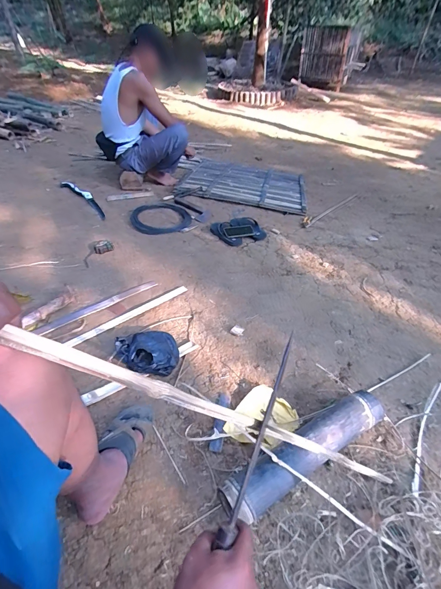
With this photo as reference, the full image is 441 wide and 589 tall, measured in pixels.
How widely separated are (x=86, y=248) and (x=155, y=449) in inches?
41.95

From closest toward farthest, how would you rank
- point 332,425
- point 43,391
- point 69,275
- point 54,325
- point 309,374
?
point 43,391 → point 332,425 → point 309,374 → point 54,325 → point 69,275

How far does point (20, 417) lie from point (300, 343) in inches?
34.99

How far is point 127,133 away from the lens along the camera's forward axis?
76.38 inches

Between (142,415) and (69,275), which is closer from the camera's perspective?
(142,415)

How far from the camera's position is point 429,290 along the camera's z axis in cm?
144.9

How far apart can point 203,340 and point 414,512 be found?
2.378 feet

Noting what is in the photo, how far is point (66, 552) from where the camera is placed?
25.50 inches

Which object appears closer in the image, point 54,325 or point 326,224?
point 54,325

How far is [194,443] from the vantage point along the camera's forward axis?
0.829 m

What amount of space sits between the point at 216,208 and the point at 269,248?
1.715 ft

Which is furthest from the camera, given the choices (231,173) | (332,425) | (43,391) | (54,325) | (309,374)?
(231,173)

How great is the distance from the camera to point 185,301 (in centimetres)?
128.0

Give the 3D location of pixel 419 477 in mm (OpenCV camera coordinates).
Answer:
(500, 459, 781)

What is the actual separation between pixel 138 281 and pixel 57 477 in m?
1.008

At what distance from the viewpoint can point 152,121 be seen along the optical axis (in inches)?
83.36

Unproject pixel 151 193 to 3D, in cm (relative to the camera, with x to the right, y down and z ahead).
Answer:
(-45.7, -66.6, 205.2)

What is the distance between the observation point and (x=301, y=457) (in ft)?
2.409

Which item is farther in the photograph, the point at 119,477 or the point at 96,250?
the point at 96,250

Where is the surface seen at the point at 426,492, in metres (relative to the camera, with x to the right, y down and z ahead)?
(0.496, 0.477, 0.750)

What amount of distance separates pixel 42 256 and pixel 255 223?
1.097 metres

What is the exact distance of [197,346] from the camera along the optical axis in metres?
1.059

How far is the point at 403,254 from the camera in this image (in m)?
1.716
